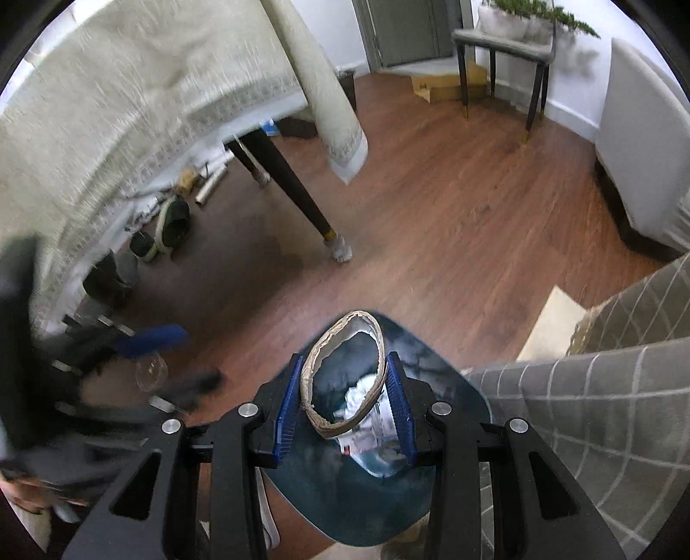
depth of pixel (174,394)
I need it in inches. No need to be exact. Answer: Approx. 5 in
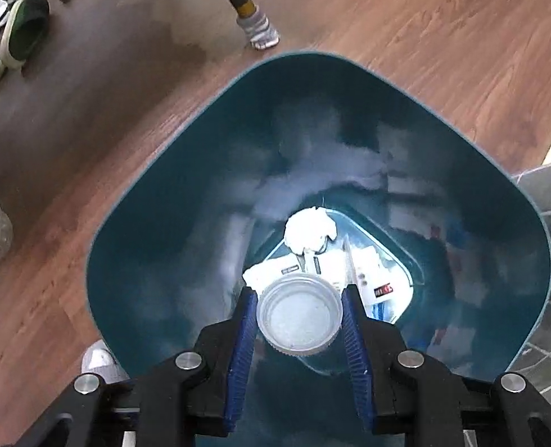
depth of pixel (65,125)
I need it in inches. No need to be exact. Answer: Approx. 24 in
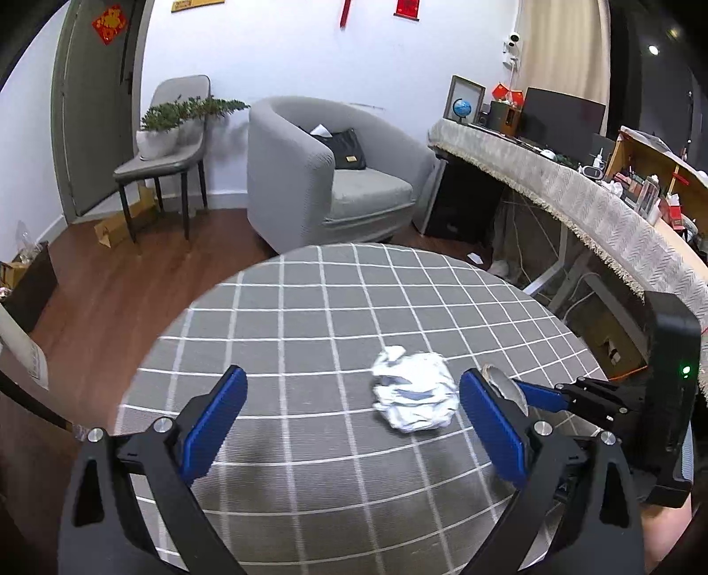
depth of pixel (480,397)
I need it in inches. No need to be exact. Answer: Approx. 4 in
